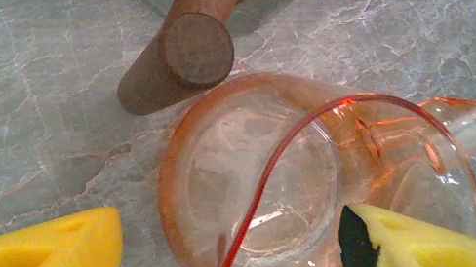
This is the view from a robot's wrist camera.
Input: Quick one: in the hand's frame, is the brown handle near x=187, y=57 up or down from the tool line, and how far?
Output: 3.9 centimetres up.
Input: how far forward along the approach axis is the brown handle near x=187, y=57 relative to the finger tips
Output: Approximately 1.2 centimetres.
